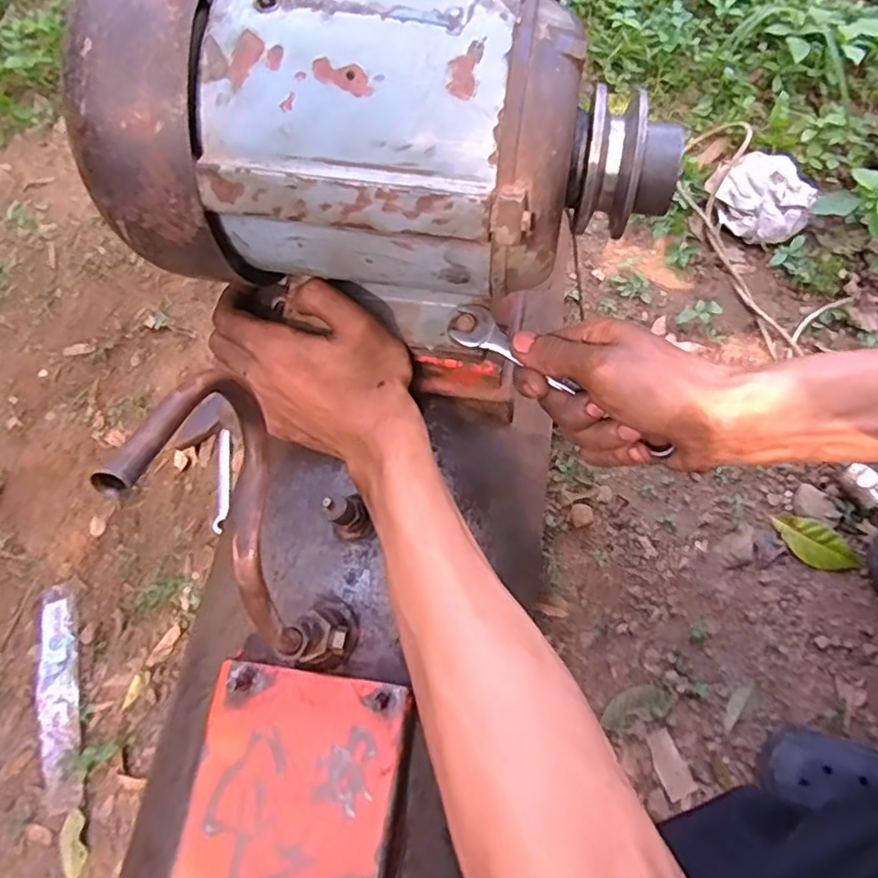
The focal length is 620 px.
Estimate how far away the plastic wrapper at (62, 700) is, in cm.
61.1
